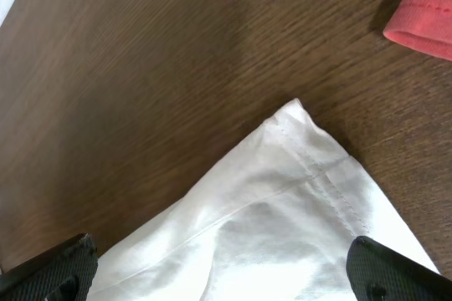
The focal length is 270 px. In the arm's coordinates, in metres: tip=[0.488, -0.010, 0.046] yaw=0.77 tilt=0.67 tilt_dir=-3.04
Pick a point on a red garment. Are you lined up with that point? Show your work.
Red garment: pixel (443, 28)
Spot straight below the gripper: (275, 215)
Error right in the image ~ 0.064 m
Error up in the image ~ 0.077 m
Image right, in the arm's axes = (cos(yaw), sin(yaw)) = (cos(0.77), sin(0.77)) = (0.718, 0.696)
Image up, in the arm's axes = (-sin(yaw), cos(yaw)) = (-0.696, 0.718)
Move = error right * image right + error up * image up = 0.064 * (0.718, 0.696) + 0.077 * (-0.696, 0.718) = (-0.008, 0.100) m
Target = tip + move = (0.488, -0.010) + (-0.008, 0.100) = (0.480, 0.090) m
Length of the move = sqrt((-0.008)**2 + 0.100**2) = 0.100 m
Lined up (within 0.02 m)? 0.100 >= 0.02, so no
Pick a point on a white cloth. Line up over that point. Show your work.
White cloth: pixel (249, 241)
Spot straight below the gripper: (275, 215)
Error right in the image ~ -0.014 m
Error up in the image ~ -0.016 m
Image right, in the arm's axes = (cos(yaw), sin(yaw)) = (cos(0.77), sin(0.77)) = (0.718, 0.696)
Image up, in the arm's axes = (-sin(yaw), cos(yaw)) = (-0.696, 0.718)
Move = error right * image right + error up * image up = -0.014 * (0.718, 0.696) + (-0.016) * (-0.696, 0.718) = (0.001, -0.021) m
Target = tip + move = (0.488, -0.010) + (0.001, -0.021) = (0.489, -0.031) m
Length of the move = sqrt(0.001**2 + (-0.021)**2) = 0.021 m
Already lined up (within 0.02 m)? 0.021 >= 0.02, so no
